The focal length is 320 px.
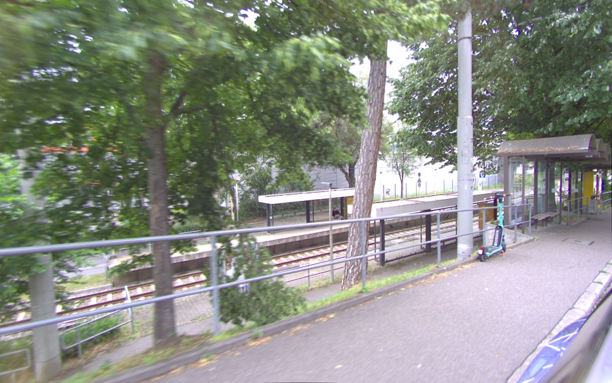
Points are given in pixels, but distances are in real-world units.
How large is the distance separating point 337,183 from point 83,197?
44799 mm

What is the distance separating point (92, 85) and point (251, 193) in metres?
37.5

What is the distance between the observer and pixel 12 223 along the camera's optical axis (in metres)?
3.27

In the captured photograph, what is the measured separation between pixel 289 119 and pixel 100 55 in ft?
7.78

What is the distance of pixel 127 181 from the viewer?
3623mm

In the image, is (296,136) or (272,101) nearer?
(272,101)

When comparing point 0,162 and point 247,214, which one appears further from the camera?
point 247,214

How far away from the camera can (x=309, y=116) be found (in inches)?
157

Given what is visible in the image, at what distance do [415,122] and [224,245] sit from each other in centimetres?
1319

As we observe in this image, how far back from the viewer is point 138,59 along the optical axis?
1.76 m

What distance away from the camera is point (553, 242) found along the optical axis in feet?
25.8

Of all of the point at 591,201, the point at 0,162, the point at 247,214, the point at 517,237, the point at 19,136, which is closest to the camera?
the point at 0,162

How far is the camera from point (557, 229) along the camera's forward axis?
1006 cm

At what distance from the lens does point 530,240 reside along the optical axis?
8.02 meters

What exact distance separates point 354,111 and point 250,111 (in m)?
1.22

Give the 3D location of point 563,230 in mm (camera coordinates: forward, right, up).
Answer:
(10110, 8360, -1299)

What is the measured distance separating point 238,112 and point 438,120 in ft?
47.9

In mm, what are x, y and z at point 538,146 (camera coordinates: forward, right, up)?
(8498, 6359, 1056)

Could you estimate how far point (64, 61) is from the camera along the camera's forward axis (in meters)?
2.24

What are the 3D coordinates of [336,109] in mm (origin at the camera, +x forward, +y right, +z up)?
(3488, 376, 824)

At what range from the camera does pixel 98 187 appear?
3525mm

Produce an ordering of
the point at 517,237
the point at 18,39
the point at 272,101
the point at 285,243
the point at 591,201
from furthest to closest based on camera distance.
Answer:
1. the point at 285,243
2. the point at 591,201
3. the point at 517,237
4. the point at 272,101
5. the point at 18,39

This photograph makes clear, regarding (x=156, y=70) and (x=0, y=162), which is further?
(x=0, y=162)
